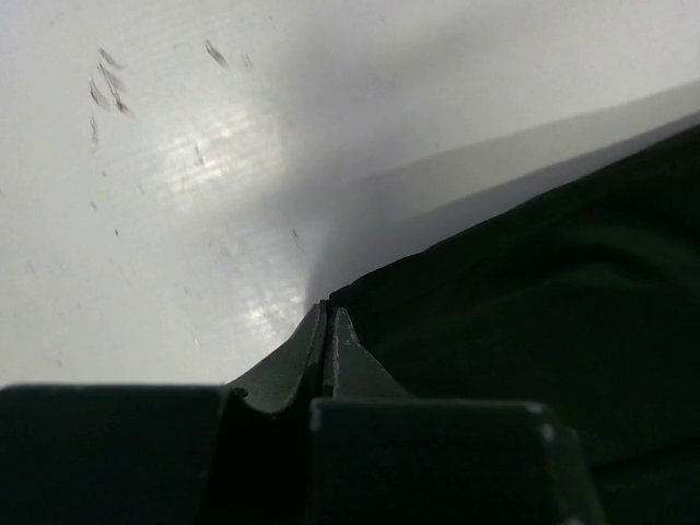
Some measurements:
Q: Find the distance between pixel [140, 369] and the camera.
1: 9 in
2: 14 in
A: 1: 9 in
Q: Compared with pixel [26, 442], is pixel [401, 54] farther from the camera?
1: Yes
2: No
A: 1: Yes
Q: Depth estimate for pixel [407, 85], please.
1: 20 in
2: 33 in
3: 8 in
4: 13 in
A: 3: 8 in
Q: Find the distance between pixel [508, 142] and the camera.
1: 4 in
2: 16 in
3: 8 in
4: 33 in
A: 3: 8 in
Q: Guess how far pixel [182, 152] is from the lens.
1: 8 in
2: 14 in
A: 1: 8 in
